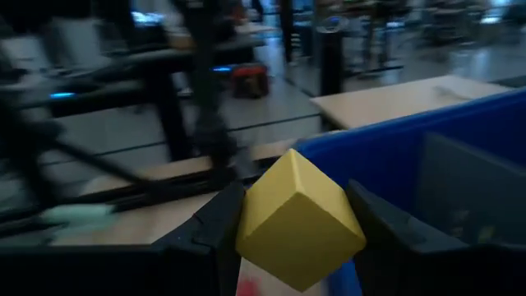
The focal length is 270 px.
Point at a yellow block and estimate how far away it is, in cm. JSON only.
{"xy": [300, 234], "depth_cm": 8.2}
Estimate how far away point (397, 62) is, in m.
3.762
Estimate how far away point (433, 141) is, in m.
0.346
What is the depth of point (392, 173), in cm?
38.6
